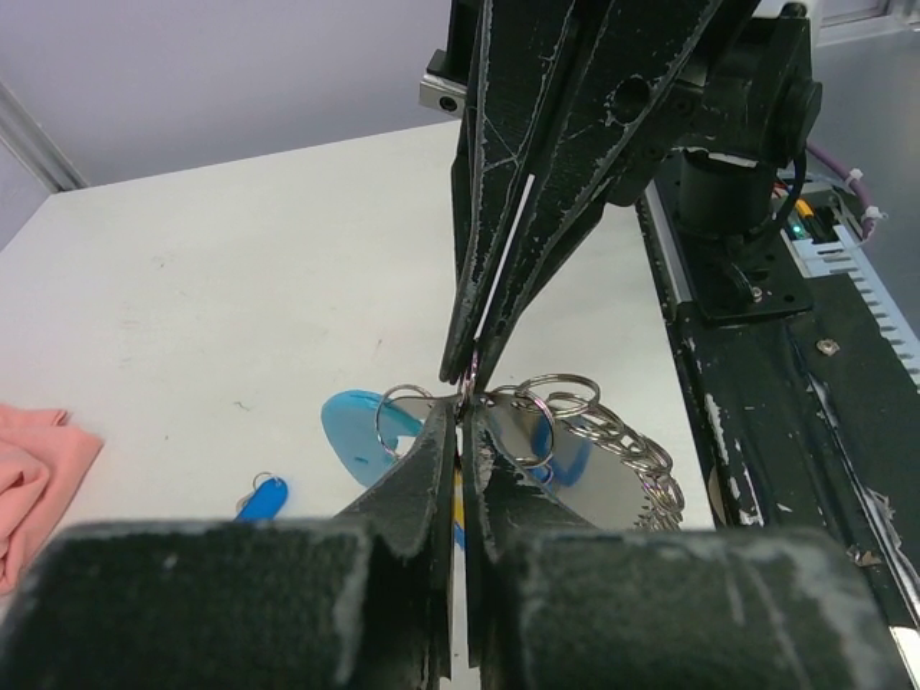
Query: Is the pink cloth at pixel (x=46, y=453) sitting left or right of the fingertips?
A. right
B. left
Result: B. left
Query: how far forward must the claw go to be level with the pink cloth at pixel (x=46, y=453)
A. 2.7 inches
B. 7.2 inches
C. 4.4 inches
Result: C. 4.4 inches
